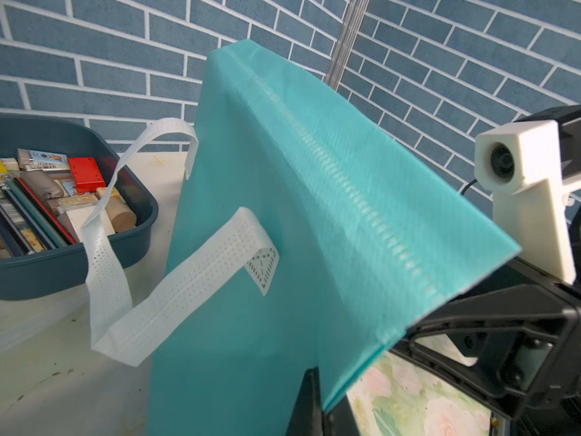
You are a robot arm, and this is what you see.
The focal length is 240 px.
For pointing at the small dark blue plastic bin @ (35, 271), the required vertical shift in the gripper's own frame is down.
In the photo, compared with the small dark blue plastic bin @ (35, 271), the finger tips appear lower.
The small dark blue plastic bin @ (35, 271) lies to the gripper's left.
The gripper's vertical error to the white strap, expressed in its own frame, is 0.004 metres up.
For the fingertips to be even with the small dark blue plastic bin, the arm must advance 0.117 metres.
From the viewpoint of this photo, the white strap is 0.125 metres away.
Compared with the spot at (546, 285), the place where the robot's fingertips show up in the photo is lower.
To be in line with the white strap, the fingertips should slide 0.074 metres left.
